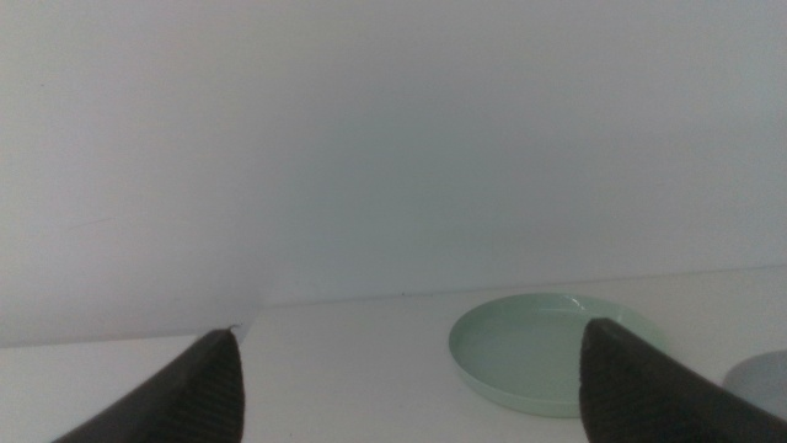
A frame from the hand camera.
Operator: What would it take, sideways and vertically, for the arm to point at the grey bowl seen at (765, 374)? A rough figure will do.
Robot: 29 cm right and 20 cm down, then it's aligned.
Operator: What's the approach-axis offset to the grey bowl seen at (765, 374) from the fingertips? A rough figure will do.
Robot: About 27 cm along the axis.
